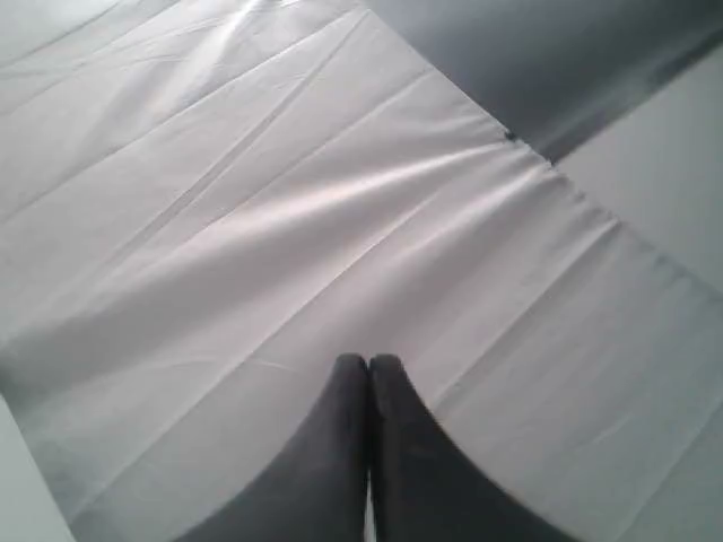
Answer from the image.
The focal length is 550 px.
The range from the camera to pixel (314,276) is 0.333m.
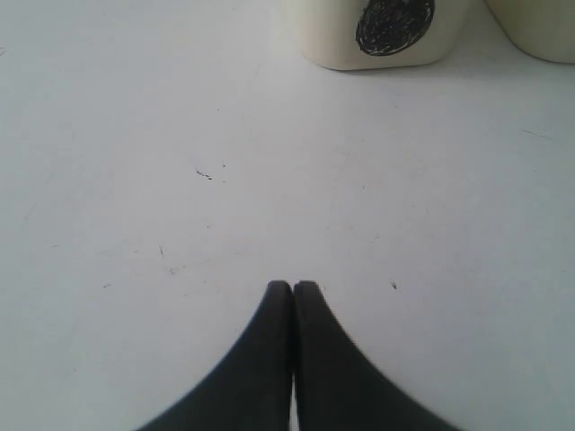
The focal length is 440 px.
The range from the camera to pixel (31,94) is 0.360m.
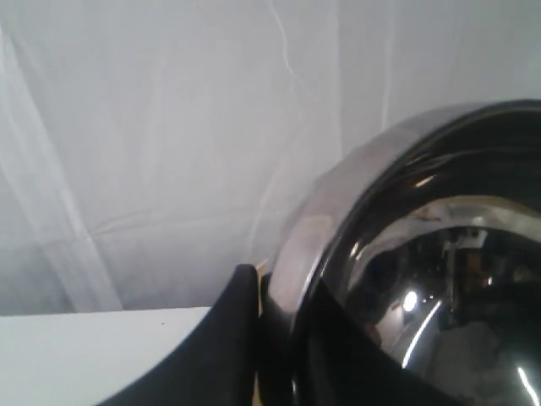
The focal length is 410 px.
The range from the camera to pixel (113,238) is 0.479m.
